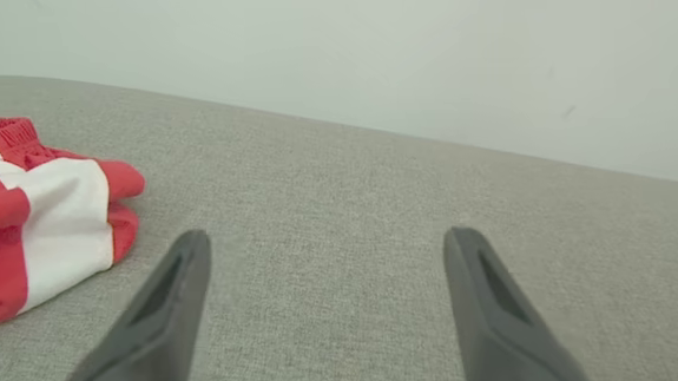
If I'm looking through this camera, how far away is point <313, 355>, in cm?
Point <313, 355> sits about 22.9 centimetres away.
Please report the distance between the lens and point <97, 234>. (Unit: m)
Its depth is about 0.249 metres.
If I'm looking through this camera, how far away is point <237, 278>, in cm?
That's 26.1 centimetres.
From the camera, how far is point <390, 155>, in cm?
Roughly 41.2 centimetres from the viewpoint.
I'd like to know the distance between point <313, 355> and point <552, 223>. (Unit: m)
roughly 0.198 metres
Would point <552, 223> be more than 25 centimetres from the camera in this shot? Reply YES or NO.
YES
